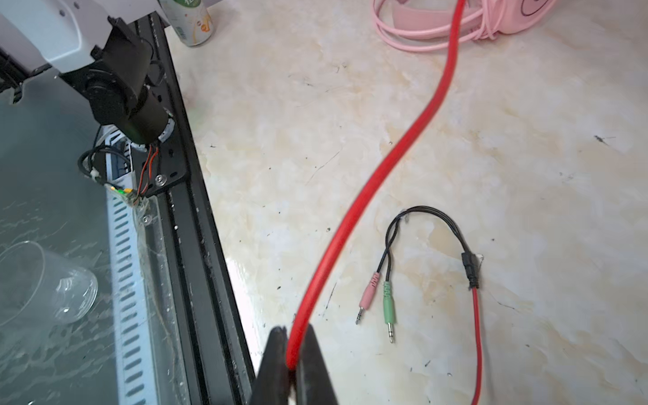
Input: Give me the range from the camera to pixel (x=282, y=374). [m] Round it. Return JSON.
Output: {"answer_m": 0.08}
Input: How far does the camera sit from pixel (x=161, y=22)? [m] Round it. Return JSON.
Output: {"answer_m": 0.54}
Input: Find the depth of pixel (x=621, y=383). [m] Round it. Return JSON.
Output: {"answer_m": 0.27}
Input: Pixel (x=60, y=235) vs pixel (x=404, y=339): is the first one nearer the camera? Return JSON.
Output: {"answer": false}
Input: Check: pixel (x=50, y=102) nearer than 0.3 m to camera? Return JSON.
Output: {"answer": false}
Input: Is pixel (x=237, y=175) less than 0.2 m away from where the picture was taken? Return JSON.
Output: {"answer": false}
